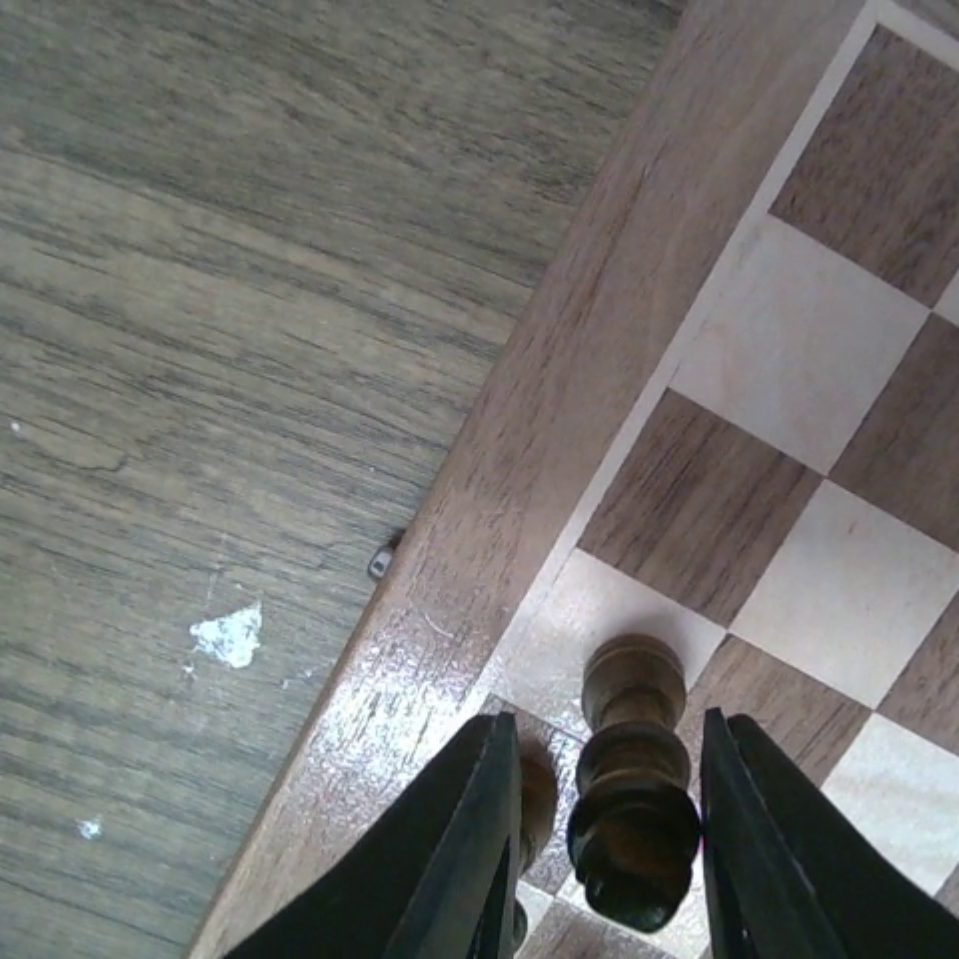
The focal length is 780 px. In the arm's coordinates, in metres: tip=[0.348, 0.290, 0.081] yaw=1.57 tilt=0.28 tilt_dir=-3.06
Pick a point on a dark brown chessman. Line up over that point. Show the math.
Dark brown chessman: at (636, 800)
Where the gripper would land: (608, 760)
Error right in the picture: about 0.003 m
Error up in the picture: about -0.002 m
Picture right, in the arm's axes = (cos(yaw), sin(yaw)) = (cos(1.57), sin(1.57)) = (0.001, 1.000)
Picture up, in the arm's axes = (-sin(yaw), cos(yaw)) = (-1.000, 0.001)
Move = error right * picture right + error up * picture up = 0.003 * (0.001, 1.000) + (-0.002) * (-1.000, 0.001) = (0.002, 0.003) m
Target = tip + move = (0.348, 0.290) + (0.002, 0.003) = (0.350, 0.293) m
Length of the move = sqrt(0.002^2 + 0.003^2) = 0.004 m
Lined up already (within 0.02 m)? 0.004 < 0.02, so yes
